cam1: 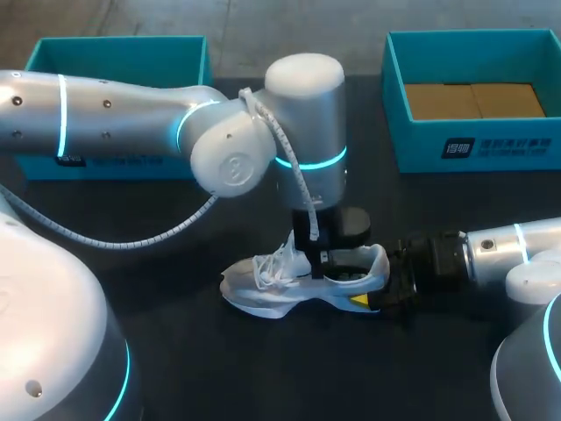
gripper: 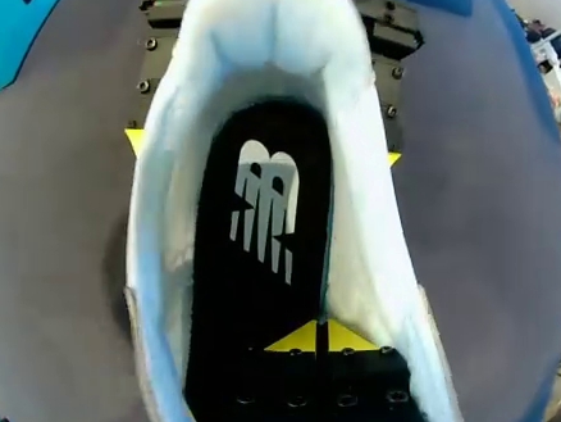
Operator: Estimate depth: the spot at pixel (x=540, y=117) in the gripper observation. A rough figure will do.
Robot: 19 cm.
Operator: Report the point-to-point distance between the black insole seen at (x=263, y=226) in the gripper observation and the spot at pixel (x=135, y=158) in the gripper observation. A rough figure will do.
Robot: 10 cm.
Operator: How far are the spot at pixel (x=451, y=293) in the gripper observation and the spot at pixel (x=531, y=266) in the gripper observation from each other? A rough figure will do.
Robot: 11 cm.
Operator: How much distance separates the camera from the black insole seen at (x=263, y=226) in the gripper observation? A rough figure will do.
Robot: 11 cm.
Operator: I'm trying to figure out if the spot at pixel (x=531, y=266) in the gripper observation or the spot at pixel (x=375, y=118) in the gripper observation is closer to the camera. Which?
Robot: The spot at pixel (x=375, y=118) in the gripper observation.
